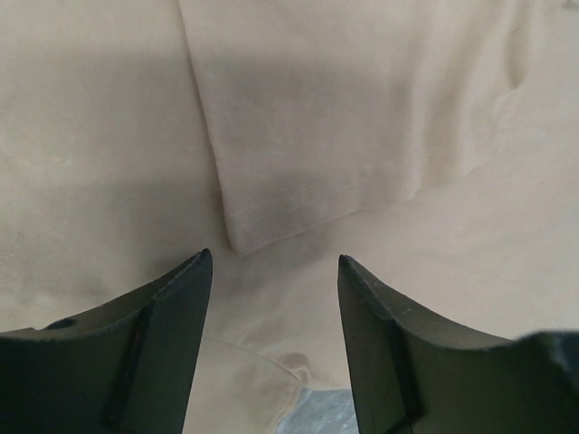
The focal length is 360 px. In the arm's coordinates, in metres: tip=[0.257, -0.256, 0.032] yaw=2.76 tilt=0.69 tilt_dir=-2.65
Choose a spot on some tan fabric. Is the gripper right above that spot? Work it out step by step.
Tan fabric: pixel (345, 106)
Going straight down, the gripper lands at: (255, 243)
Error right in the image ≈ 0.044 m
Error up in the image ≈ 0.061 m
Image right, in the arm's axes = (cos(yaw), sin(yaw)) = (cos(2.76), sin(2.76)) = (-0.928, 0.372)
Image up, in the arm's axes = (-sin(yaw), cos(yaw)) = (-0.372, -0.928)
Move = error right × image right + error up × image up = 0.044 × (-0.928, 0.372) + 0.061 × (-0.372, -0.928) = (-0.064, -0.040) m
Target = tip + move = (0.257, -0.256) + (-0.064, -0.040) = (0.193, -0.296) m
Distance to move = √((-0.064)² + (-0.040)²) = 0.075 m
Lined up (within 0.02 m)? 0.075 ≥ 0.02, so no
